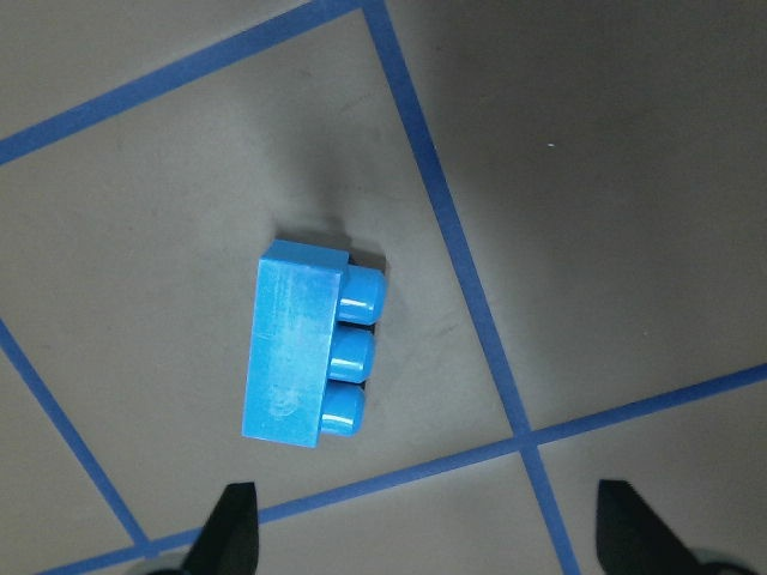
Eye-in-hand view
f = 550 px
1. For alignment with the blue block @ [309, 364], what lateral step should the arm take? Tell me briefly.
The left/right gap between the gripper fingers and the blue block @ [309, 364] measures 4.4 centimeters left.
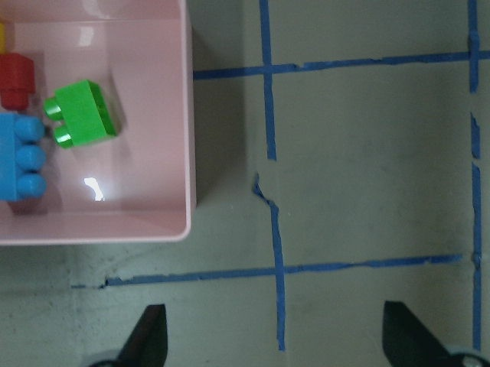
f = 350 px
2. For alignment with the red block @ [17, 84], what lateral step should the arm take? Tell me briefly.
The left/right gap between the gripper fingers and the red block @ [17, 84] measures 25.9 centimeters left.
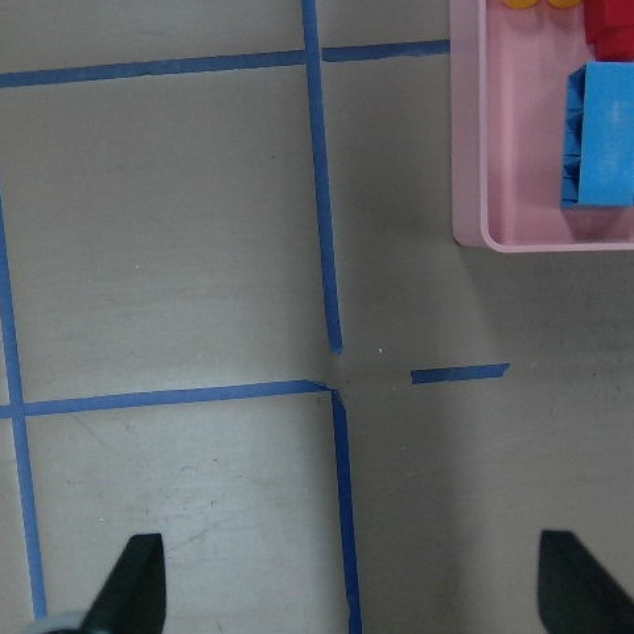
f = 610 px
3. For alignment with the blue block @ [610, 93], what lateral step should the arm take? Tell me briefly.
The left/right gap between the gripper fingers and the blue block @ [610, 93] measures 19.4 centimeters right.
